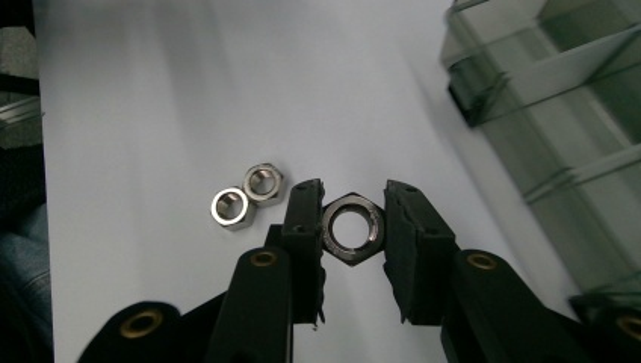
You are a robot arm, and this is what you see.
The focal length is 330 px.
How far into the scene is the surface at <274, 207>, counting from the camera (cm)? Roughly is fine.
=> 18 centimeters.
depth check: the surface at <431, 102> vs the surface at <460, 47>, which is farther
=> The surface at <431, 102>.
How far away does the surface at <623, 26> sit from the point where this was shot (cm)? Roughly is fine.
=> 16 centimeters.
